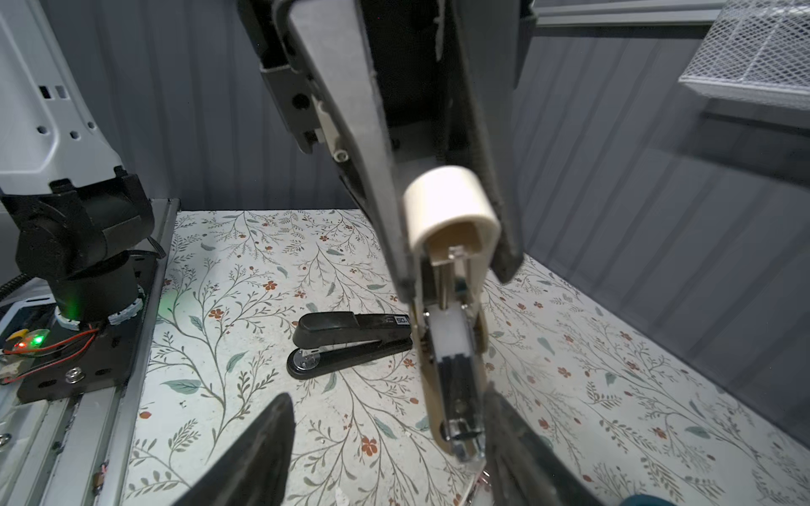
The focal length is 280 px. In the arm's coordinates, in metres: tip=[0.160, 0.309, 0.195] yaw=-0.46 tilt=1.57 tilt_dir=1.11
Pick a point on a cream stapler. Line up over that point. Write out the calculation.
Cream stapler: at (452, 205)
Spot straight below the gripper: (386, 408)
Error right in the picture ≈ -0.001 m
Error up in the picture ≈ -0.003 m
Picture right, in the arm's axes = (cos(yaw), sin(yaw)) = (cos(-0.46), sin(-0.46)) = (0.896, -0.444)
Picture up, in the arm's axes = (-sin(yaw), cos(yaw)) = (0.444, 0.896)
Move = error right * picture right + error up * picture up = -0.001 * (0.896, -0.444) + (-0.003) * (0.444, 0.896) = (-0.002, -0.002) m
Goal = tip + move = (0.160, 0.309) + (-0.002, -0.002) = (0.158, 0.307) m
Length of the move = sqrt((-0.002)^2 + (-0.002)^2) = 0.003 m
Lined up to begin with (within 0.02 m)? 0.003 < 0.02, so yes
